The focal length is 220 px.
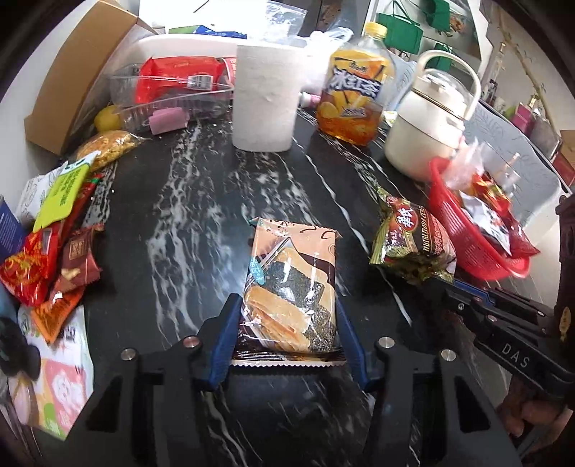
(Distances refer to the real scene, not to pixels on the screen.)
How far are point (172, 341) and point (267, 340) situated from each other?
0.065 metres

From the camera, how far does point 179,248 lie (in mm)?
153

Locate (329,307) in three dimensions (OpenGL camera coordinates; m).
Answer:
(0.022, -0.033, -0.107)

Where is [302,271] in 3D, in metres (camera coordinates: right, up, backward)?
(0.009, -0.015, -0.116)

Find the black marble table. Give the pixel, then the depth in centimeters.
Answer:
(187, 230), 16.3 centimeters

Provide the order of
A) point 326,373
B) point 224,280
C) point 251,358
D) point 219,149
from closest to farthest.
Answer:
point 251,358 → point 326,373 → point 224,280 → point 219,149

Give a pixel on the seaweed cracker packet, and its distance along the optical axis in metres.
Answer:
(291, 280), 0.112 metres

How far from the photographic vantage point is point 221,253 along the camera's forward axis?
15.6 cm

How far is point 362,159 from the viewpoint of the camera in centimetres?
27.6

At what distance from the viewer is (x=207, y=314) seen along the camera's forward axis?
0.128m

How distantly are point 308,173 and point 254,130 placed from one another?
7.9cm

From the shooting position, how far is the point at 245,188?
0.664 feet

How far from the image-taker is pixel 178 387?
50 millimetres

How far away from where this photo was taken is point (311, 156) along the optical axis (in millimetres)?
256

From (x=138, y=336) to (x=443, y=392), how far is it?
158 mm

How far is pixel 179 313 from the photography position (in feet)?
0.409

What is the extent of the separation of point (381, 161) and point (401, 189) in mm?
64

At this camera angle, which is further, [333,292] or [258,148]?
[258,148]

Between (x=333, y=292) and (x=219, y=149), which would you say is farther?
(x=219, y=149)
